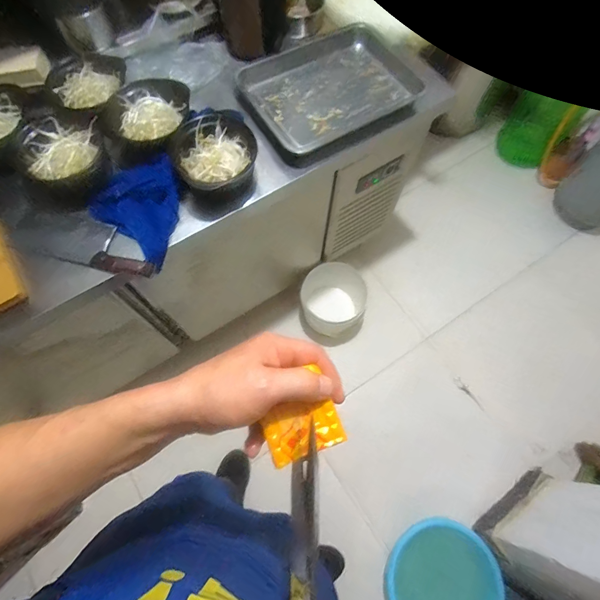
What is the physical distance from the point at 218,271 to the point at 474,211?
126.5cm

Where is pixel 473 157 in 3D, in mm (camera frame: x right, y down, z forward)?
(821, -674, 1731)

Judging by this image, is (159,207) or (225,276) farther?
(225,276)

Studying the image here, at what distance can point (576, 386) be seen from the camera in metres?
1.295

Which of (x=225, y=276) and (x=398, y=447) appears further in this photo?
(x=398, y=447)

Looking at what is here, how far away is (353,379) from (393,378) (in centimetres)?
16.2

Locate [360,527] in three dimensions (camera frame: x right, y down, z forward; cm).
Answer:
(21.3, 80.4, 129.1)

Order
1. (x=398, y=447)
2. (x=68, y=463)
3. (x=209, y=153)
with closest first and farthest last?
(x=68, y=463) < (x=209, y=153) < (x=398, y=447)

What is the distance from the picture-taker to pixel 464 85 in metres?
1.501

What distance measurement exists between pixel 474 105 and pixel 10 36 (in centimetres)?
165.7

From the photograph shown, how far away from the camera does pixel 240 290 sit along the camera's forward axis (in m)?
1.162

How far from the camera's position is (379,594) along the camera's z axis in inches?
45.53

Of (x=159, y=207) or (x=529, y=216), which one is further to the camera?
(x=529, y=216)

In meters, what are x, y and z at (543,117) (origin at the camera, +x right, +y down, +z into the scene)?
(1.046, -0.785, 1.571)

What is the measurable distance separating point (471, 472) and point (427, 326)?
0.543m

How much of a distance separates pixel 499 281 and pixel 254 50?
49.12 inches

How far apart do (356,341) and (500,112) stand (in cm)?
129.8

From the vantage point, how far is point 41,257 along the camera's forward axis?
72.0cm

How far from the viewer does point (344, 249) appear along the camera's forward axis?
1386 millimetres

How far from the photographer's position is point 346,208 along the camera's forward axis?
111.4 cm

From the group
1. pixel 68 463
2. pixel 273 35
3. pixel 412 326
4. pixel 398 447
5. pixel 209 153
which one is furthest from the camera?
pixel 412 326

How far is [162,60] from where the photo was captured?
34.67 inches

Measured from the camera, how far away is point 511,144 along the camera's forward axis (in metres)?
1.691
